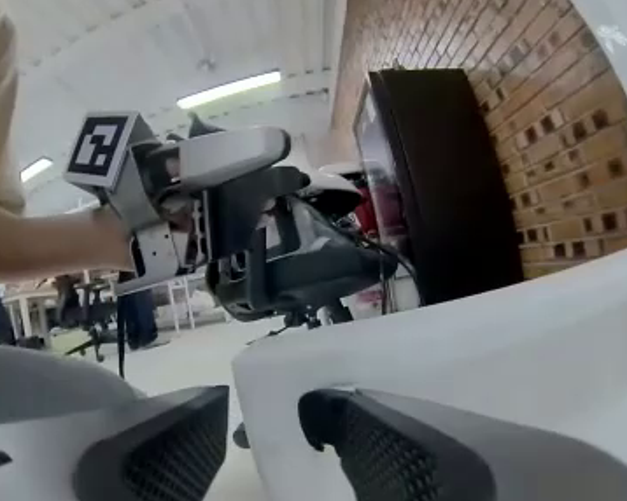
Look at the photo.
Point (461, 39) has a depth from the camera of 31in.
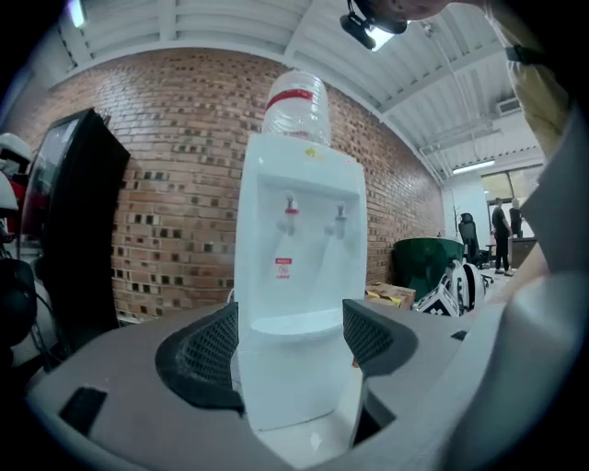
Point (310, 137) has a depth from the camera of 14in.
